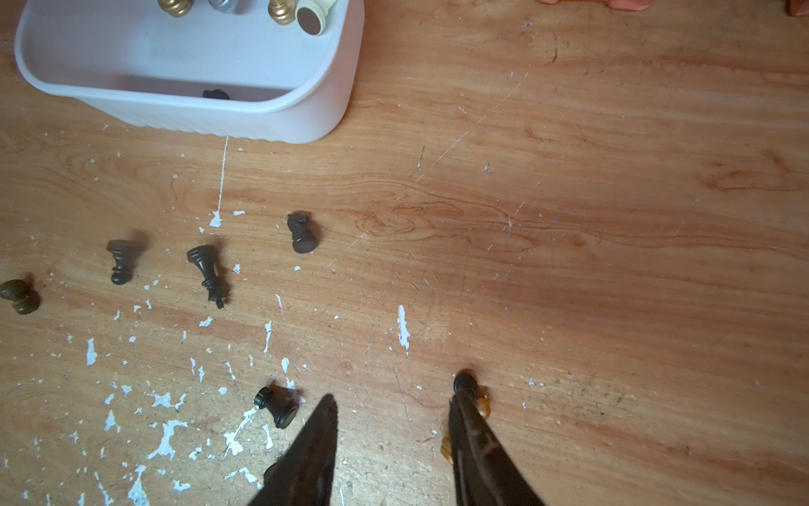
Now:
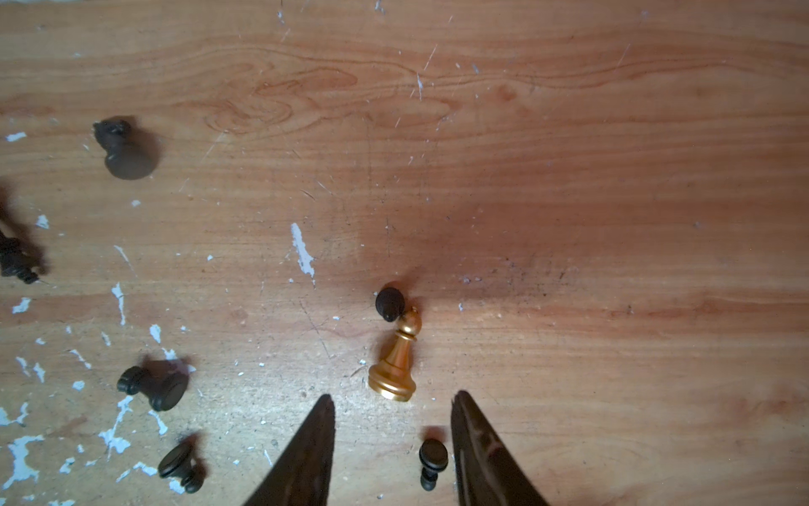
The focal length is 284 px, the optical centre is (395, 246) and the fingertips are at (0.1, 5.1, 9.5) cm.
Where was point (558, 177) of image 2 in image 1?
[619, 313]
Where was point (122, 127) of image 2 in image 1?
[305, 220]
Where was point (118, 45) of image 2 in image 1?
[313, 169]
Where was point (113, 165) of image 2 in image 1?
[297, 244]
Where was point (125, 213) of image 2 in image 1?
[288, 273]
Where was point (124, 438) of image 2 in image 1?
[240, 443]
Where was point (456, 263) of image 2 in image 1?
[525, 366]
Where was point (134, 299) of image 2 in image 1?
[277, 335]
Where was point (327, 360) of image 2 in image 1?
[406, 422]
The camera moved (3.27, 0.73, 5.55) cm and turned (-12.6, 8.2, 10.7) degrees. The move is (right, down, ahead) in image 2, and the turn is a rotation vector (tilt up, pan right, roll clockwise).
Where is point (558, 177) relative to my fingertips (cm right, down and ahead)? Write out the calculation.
In image 1: (619, 313)
Lens distortion: small, but non-square pixels can throw off triangulation
Depth by eye: about 15.8 cm
Right of the camera: about 9.1 cm
Down from the camera: about -3.6 cm
From the fingertips = (right, down, depth) - fingertips = (9.1, -3.6, 15.8) - (0.1, 5.1, 9.5) = (9.0, -8.7, 6.3) cm
Would the fingertips close on that exact spot? no
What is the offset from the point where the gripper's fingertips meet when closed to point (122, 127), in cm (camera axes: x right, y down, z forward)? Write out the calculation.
In image 1: (305, 220)
Lens distortion: small
With the camera's turn undone = (305, 220) rotated by (12.6, -8.2, -10.7) degrees = (243, 175)
Shift in x = 243 - 122 = 121 px
Pixels from centre = 243 - 395 = -152 px
Depth = (focal length * move right - pixels from centre * move ahead) / shift = (284 * 3.27 - (-152) * 5.55) / 121 = (928.68 - (-843.6)) / 121 = 1772.28 / 121 = 14.6 cm
Right of the camera: about -14.1 cm
Down from the camera: about -5.7 cm
From the fingertips = (right, down, depth) - fingertips = (-14.1, -5.7, 14.6) - (0.1, 5.1, 9.5) = (-14.2, -10.8, 5.1) cm
Would the fingertips close on that exact spot? no
